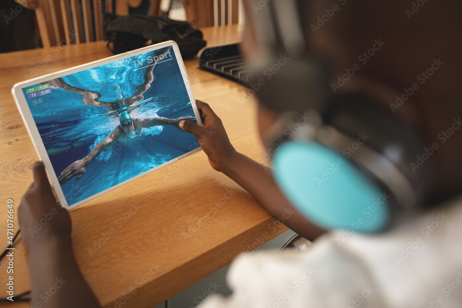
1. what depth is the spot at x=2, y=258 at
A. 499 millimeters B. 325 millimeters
A
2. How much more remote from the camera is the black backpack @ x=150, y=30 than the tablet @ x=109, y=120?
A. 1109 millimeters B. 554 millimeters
B
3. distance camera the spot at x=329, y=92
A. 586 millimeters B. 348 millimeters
B
